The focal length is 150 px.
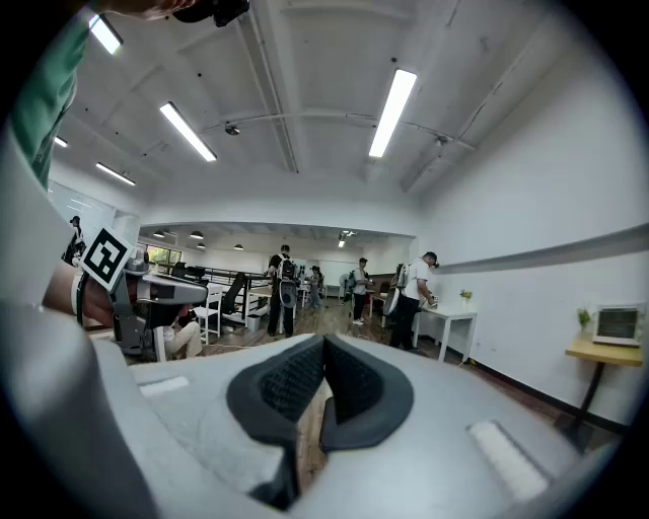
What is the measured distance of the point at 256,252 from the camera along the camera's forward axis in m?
5.326

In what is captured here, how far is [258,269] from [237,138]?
13.321 ft

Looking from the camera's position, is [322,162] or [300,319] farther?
[300,319]

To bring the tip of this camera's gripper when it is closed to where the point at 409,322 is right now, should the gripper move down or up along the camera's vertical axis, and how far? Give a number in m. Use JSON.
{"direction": "down", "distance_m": 0.942}

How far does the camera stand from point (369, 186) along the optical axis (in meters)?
3.251

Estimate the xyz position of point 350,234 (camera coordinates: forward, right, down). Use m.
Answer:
(5.753, 0.959, -0.877)

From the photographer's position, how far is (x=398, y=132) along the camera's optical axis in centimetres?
183.8

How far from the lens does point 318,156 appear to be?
9.238 ft

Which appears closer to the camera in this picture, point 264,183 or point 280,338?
point 280,338

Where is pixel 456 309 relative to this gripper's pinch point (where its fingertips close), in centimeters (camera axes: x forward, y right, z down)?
(179.0, 206.3, 76.1)

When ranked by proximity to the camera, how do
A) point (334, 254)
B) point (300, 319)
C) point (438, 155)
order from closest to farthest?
point (438, 155), point (300, 319), point (334, 254)

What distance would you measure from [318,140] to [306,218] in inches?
60.88

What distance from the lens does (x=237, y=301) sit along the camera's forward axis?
3170 millimetres

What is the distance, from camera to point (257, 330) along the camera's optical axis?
2.675 metres

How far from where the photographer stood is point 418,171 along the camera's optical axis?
8.254 ft

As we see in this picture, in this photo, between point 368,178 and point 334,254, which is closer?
point 368,178

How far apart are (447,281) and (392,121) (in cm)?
267.2

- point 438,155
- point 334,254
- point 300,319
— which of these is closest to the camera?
point 438,155

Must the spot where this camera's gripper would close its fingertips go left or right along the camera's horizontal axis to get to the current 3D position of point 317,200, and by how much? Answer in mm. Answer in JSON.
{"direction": "left", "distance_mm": 151}

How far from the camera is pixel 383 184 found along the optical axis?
10.671 ft

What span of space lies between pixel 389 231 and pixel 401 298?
5.076ft

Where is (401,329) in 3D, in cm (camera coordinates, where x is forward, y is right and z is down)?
(208.2, 115.9, 110.6)

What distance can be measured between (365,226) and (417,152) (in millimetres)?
1740

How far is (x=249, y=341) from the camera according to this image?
7.212ft

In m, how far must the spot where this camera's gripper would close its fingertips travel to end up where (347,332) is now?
3.447

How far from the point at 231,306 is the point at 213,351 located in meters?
1.094

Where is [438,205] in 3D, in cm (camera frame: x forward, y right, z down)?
(255.1, 224.5, -103.9)
